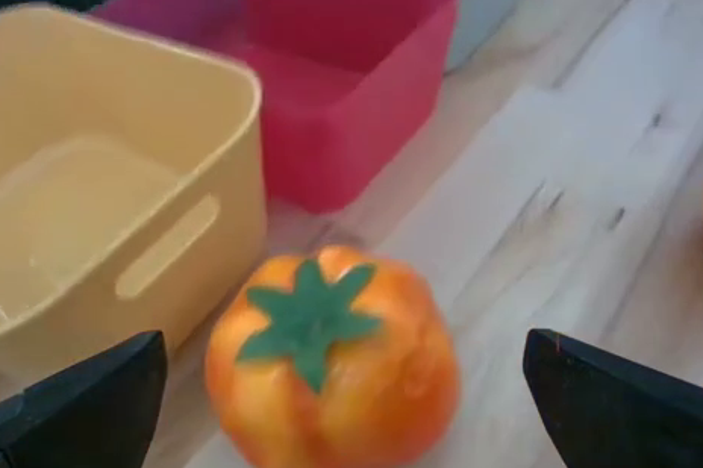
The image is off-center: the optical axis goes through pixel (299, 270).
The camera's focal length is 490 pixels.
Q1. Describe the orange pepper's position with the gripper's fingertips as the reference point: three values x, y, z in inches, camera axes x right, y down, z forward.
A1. (-0.1, 0.2, 0.9)

